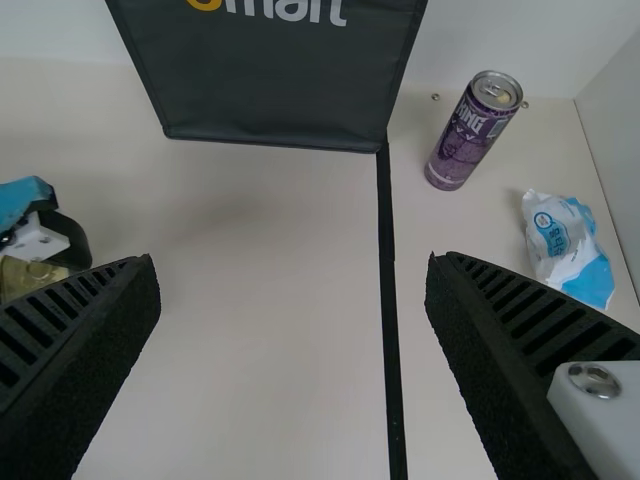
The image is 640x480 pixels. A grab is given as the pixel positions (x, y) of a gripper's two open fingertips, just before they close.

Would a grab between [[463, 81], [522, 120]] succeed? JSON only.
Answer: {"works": true}

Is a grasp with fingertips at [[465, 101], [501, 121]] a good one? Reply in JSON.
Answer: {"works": false, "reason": "too_narrow"}

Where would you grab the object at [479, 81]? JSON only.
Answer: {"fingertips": [[451, 94], [516, 128]]}

